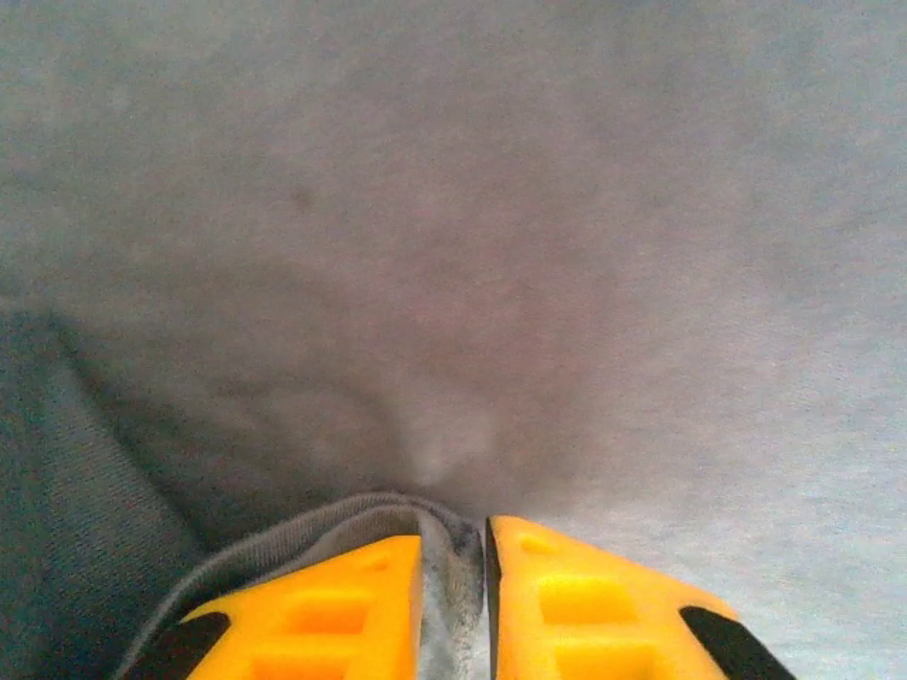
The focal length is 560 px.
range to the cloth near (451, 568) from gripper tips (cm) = 0.3
